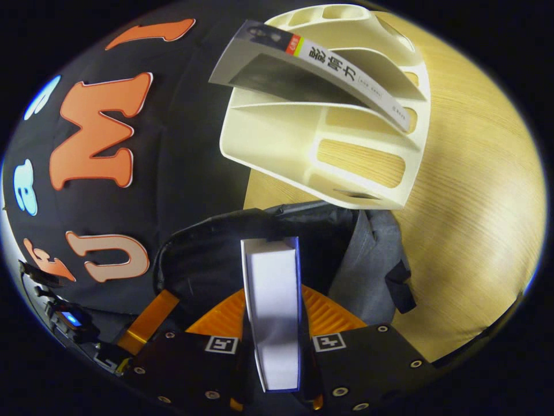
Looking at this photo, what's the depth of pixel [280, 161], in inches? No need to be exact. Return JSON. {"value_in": 12}
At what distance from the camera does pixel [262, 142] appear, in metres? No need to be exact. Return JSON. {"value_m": 0.28}
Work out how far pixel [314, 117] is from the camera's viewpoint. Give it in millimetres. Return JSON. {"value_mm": 298}
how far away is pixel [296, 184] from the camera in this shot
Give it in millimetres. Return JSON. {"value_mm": 162}
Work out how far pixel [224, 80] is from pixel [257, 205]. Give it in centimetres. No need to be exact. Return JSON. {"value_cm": 44}
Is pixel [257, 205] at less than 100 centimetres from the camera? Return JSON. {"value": true}
